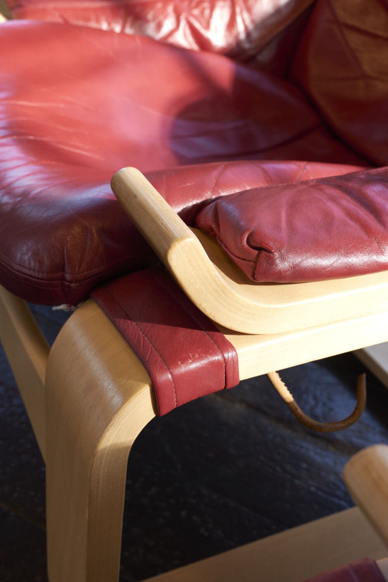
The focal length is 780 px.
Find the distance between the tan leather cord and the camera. Around 81.1 centimetres.
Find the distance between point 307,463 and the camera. Around 103.2 centimetres.
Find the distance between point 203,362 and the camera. Around 67.7 centimetres.
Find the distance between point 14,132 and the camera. Around 96.3 centimetres.
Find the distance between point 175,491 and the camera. Around 97.8 centimetres.
